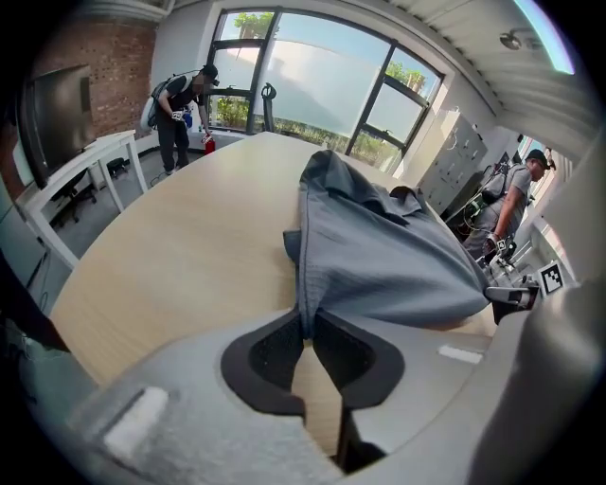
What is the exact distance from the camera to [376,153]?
2.08 m

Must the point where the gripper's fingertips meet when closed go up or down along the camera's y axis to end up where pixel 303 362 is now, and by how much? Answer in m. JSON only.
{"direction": "down", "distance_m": 0.062}

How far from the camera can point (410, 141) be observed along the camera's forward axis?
1.75 metres

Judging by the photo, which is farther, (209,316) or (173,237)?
(173,237)

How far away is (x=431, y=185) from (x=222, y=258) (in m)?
2.48

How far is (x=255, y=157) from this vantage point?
0.36 metres

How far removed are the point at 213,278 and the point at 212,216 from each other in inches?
3.80

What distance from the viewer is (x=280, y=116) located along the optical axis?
1.80 m

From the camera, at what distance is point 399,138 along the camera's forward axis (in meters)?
1.80

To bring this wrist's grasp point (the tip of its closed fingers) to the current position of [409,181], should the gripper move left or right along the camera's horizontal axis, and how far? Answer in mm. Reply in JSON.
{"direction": "right", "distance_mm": 1539}

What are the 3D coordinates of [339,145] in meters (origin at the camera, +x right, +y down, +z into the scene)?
(0.566, -1.516, 2.057)

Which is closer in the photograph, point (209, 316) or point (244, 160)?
point (209, 316)

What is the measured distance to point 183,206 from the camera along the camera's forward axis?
176 mm

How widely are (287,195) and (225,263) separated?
0.17 meters

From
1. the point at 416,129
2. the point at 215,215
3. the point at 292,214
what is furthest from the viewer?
the point at 416,129

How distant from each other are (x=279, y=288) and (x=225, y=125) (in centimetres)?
293.7

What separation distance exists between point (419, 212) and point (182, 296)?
498 millimetres

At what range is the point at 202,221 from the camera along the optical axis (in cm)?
17.0

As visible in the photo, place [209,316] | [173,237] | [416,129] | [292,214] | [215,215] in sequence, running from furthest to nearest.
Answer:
[416,129] > [292,214] > [215,215] > [173,237] > [209,316]

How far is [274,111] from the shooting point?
5.687 ft

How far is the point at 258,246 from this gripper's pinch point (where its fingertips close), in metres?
0.10

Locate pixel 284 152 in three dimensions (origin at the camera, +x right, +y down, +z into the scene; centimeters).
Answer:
(-7.0, -29.6, 45.1)

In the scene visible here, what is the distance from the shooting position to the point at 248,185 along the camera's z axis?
0.26 metres

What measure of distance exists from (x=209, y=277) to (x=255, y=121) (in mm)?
2640

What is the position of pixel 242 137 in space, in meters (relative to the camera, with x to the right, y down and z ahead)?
(-0.929, -1.513, 1.792)

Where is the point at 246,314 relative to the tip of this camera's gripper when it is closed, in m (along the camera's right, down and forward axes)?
(-0.064, 0.020, 0.012)

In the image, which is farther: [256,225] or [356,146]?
[356,146]
